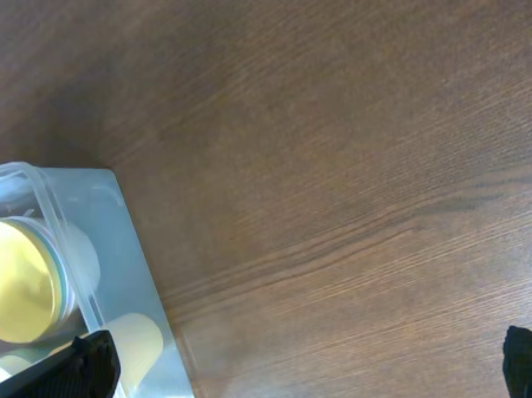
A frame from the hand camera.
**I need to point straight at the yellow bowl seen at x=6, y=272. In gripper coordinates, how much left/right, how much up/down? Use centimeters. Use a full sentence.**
Aligning the claw with the yellow bowl seen at x=6, y=272 in the end effector's frame takes 27.9cm to the left and 12.9cm down.

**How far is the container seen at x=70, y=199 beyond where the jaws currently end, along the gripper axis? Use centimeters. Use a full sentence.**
To be level with the container seen at x=70, y=199, the gripper must still advance 21.9cm.

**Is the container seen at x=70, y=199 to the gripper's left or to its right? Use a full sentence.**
To line up with the container seen at x=70, y=199, the gripper must shift left.

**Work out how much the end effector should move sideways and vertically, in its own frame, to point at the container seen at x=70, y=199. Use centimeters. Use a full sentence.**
The sideways and vertical offset from the gripper's axis to the container seen at x=70, y=199 is 19.4cm to the left and 5.1cm down.

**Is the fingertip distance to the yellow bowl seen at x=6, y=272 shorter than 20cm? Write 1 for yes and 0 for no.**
0

